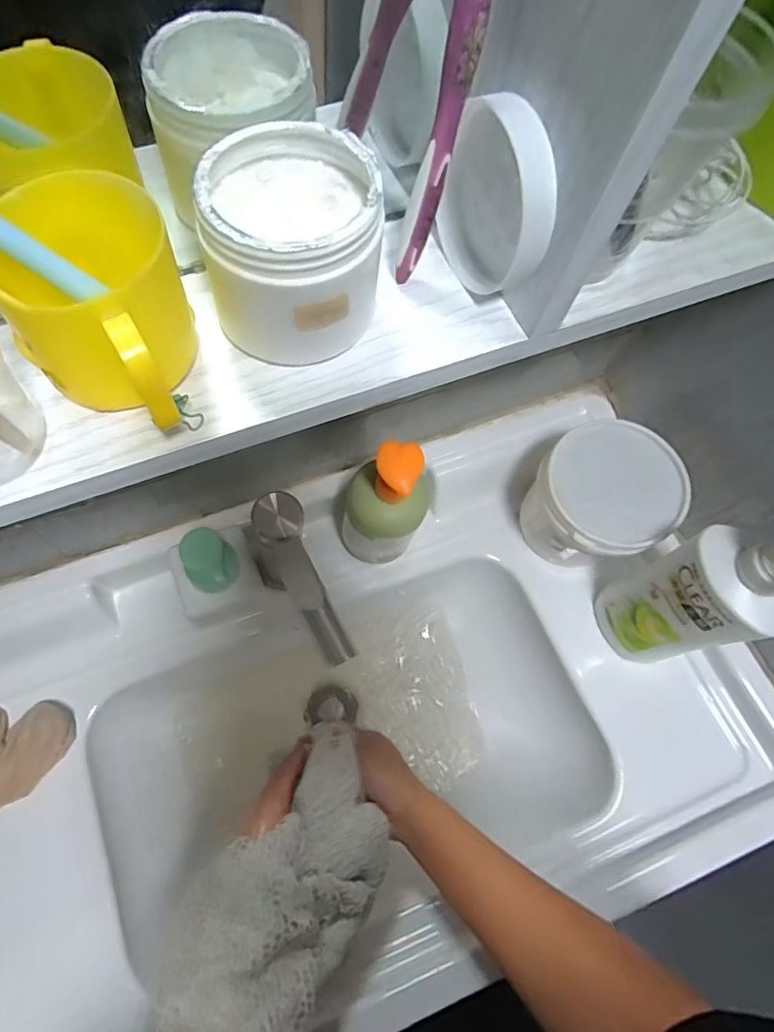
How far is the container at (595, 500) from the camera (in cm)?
56.3
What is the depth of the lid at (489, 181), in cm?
25.8
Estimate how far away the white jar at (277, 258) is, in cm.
25.1
